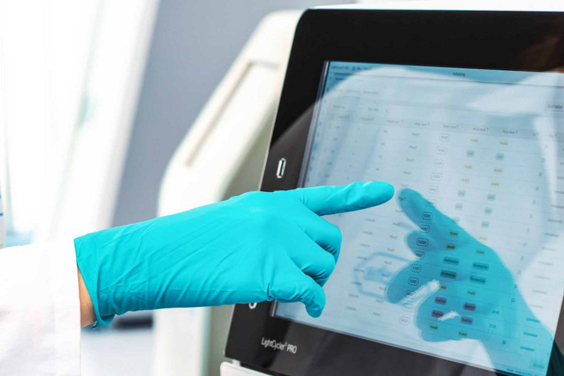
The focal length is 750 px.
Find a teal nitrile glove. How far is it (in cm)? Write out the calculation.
Position in the image: (224, 251)
Opposite edges: (85, 281), (391, 197)
Size in the image = √((391 - 85)² + (281 - 197)²) = 317 px
Physical size ≈ 20.4 cm
Depth = focal length × physical size / size in the image = 750 × 20.4 / 317 = 48.3 cm
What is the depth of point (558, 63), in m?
0.448
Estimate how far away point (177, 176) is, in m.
0.692
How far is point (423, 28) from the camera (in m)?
0.499
